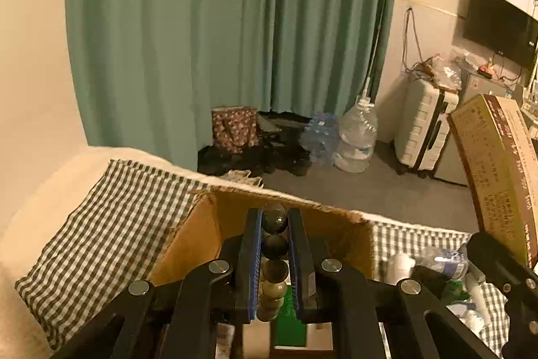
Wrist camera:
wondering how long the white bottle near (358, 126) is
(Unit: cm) 46.7 centimeters
